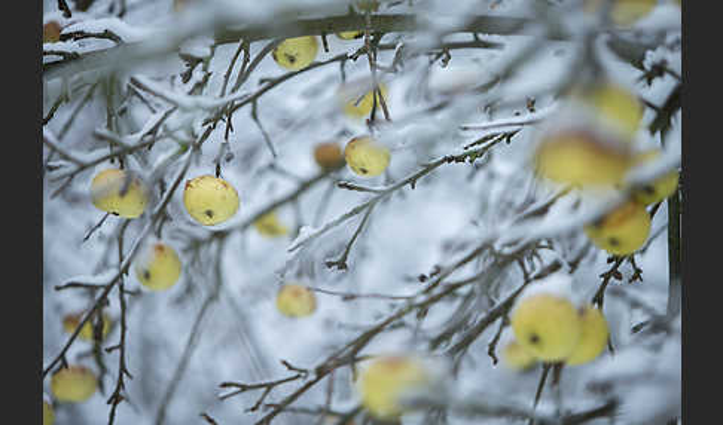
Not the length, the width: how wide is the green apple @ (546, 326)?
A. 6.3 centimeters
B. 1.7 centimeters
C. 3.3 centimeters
A

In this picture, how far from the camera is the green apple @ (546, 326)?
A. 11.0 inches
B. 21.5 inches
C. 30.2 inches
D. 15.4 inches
C

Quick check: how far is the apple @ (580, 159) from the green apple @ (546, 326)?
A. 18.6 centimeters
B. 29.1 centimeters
A

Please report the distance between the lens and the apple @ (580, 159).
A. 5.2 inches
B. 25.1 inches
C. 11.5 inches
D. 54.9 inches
B

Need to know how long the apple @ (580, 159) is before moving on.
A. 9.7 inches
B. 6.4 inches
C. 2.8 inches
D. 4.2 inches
C

